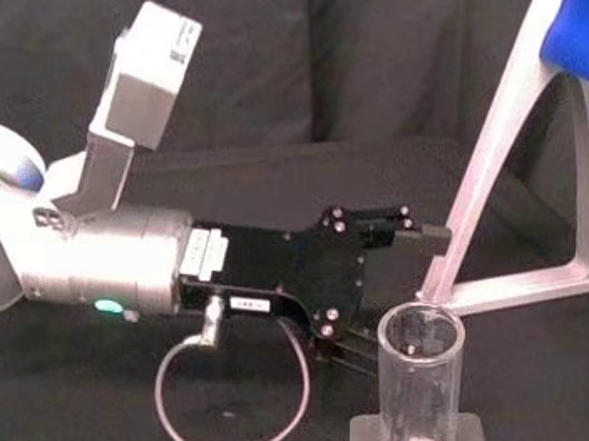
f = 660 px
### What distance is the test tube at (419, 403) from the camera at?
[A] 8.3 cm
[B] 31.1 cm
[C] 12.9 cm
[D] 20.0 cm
[C]

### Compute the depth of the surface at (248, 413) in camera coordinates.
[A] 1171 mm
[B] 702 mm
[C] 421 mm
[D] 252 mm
[C]

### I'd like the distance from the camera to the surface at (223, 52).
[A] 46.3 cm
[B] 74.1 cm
[B]

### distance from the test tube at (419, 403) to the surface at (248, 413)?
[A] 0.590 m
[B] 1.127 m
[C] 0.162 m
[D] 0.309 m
[D]

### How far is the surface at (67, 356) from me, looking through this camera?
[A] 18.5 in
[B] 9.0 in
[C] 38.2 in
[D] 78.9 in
[A]

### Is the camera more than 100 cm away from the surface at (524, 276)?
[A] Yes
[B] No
[B]

